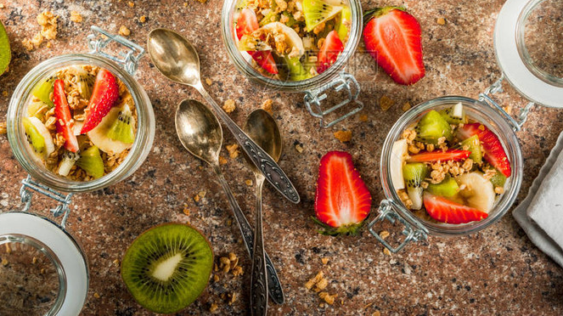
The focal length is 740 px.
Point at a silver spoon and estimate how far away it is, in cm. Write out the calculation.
Location: (207, 151)
Endpoints: (183, 100), (282, 302)
Size in the image = sqrt((282 - 183)^2 + (302 - 100)^2) = 225 px
Physical size: about 13.8 cm
Depth = focal length * physical size / size in the image = 740 * 13.8 / 225 = 45.4 cm
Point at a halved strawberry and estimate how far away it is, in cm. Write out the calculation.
Location: (340, 195)
Endpoints: (335, 151), (345, 234)
Size in the image = sqrt((345 - 335)^2 + (234 - 151)^2) = 84 px
Physical size: about 5.0 cm
Depth = focal length * physical size / size in the image = 740 * 5.0 / 84 = 44.0 cm
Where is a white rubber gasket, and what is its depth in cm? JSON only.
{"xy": [526, 75], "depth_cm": 43.7}
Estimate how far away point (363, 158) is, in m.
0.467
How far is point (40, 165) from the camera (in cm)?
42.2
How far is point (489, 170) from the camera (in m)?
0.424
